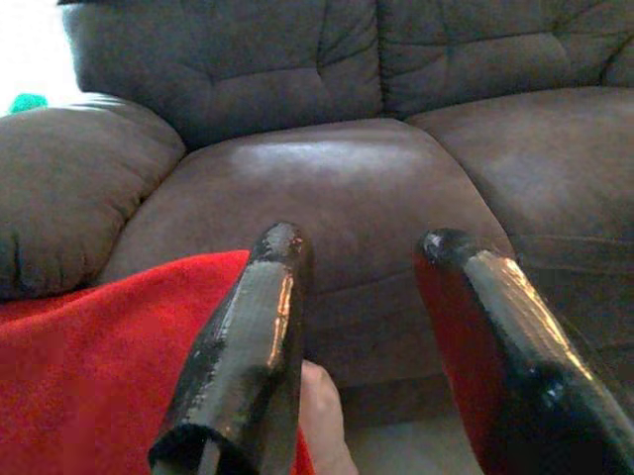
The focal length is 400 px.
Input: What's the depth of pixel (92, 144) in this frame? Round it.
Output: It's about 56 cm away.
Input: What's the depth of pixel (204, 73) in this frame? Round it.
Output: It's about 83 cm away.
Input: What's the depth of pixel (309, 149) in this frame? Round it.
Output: It's about 63 cm away.
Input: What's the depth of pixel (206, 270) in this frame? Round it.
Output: It's about 37 cm away.
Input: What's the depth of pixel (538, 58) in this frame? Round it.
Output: It's about 87 cm away.
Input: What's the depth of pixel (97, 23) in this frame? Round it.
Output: It's about 80 cm away.
